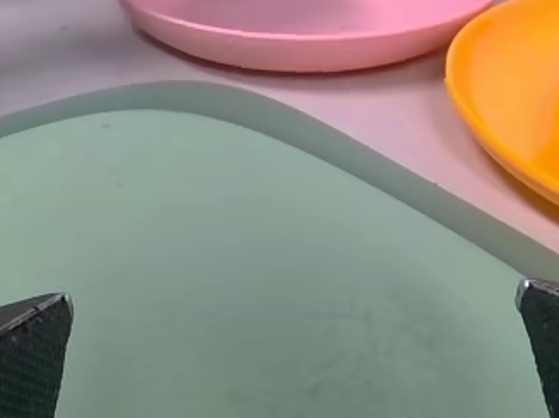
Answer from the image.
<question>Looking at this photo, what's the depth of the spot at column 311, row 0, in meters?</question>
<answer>Somewhere near 0.366 m.</answer>
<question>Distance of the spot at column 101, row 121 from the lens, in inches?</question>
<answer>Around 10.2 in.</answer>
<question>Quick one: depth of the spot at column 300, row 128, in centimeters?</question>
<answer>The camera is 26.2 cm from the spot at column 300, row 128.</answer>
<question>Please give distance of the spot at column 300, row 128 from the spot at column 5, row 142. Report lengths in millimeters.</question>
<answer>Close to 110 mm.</answer>
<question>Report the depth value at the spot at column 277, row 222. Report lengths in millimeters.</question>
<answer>Estimated at 216 mm.</answer>
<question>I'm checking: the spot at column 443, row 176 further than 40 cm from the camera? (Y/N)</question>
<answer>N</answer>
